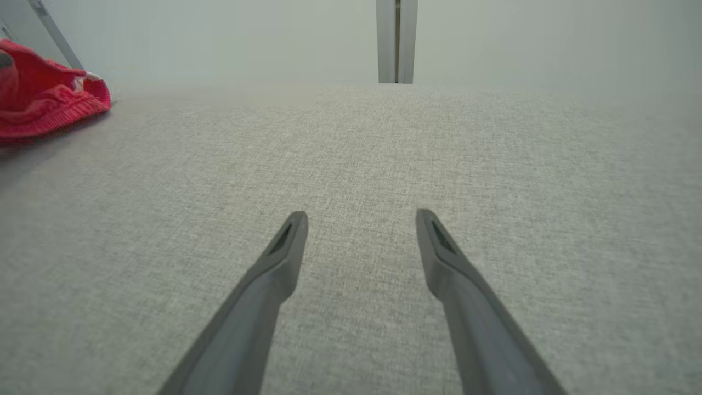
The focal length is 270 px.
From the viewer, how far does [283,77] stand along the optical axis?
651 millimetres

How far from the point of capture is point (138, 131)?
247 mm

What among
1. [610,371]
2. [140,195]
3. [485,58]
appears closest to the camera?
[610,371]

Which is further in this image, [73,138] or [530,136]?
[73,138]

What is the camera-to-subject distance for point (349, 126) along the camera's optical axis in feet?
0.69

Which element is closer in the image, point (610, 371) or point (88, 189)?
point (610, 371)

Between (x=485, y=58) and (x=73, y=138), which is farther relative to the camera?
(x=485, y=58)

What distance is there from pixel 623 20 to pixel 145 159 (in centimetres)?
69.1

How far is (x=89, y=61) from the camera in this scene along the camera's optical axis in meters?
0.80

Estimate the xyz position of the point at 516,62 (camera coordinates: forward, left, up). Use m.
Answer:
(0.502, -0.314, 0.254)

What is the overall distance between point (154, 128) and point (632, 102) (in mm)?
418

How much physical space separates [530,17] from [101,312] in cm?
64.8

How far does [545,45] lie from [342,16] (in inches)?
15.02

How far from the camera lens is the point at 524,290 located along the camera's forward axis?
10.5 centimetres

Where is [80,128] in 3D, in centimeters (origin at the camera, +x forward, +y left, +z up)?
(27.4, 28.6, 7.3)

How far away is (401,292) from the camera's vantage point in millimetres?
109

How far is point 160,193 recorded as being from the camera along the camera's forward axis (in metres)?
0.17

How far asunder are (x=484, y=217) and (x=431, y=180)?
36 millimetres

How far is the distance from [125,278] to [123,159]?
0.424 ft

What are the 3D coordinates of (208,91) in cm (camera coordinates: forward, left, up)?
(32.3, 17.1, 12.8)

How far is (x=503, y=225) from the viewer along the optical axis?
12.8 centimetres

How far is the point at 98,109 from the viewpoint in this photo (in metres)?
0.29

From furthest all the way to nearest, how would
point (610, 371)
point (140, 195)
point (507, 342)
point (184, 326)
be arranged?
1. point (140, 195)
2. point (184, 326)
3. point (610, 371)
4. point (507, 342)
